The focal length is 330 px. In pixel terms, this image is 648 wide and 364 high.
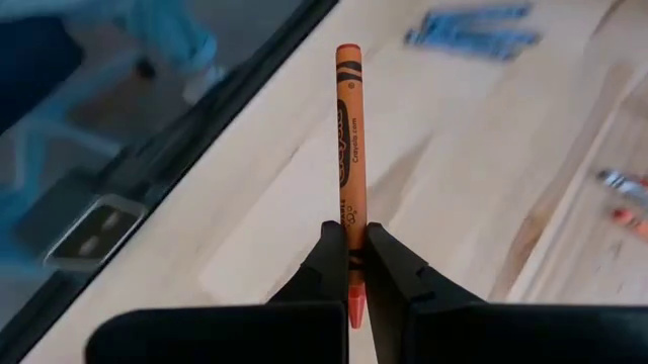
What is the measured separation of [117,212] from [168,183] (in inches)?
1.72

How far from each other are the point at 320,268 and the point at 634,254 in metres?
0.270

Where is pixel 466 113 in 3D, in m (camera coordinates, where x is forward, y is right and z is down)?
(0.249, 0.103, -0.052)

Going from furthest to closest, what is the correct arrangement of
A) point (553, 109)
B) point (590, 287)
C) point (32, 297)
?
point (553, 109)
point (590, 287)
point (32, 297)

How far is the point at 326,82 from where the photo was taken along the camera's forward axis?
0.816 ft

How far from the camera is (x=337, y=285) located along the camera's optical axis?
2.55 inches

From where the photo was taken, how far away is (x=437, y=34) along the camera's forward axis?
263 mm

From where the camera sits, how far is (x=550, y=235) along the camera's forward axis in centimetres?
23.0

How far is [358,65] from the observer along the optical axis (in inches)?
4.09

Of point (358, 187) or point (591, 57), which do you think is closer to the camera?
point (358, 187)

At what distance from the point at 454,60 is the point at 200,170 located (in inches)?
8.31

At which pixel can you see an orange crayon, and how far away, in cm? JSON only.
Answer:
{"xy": [348, 142], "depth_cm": 10.2}

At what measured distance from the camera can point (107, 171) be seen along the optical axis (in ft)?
0.623

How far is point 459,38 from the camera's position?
0.263 metres

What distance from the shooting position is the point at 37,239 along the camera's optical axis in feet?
0.522

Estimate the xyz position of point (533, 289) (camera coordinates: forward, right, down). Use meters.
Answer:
(0.220, 0.137, 0.073)

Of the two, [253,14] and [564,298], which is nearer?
[564,298]
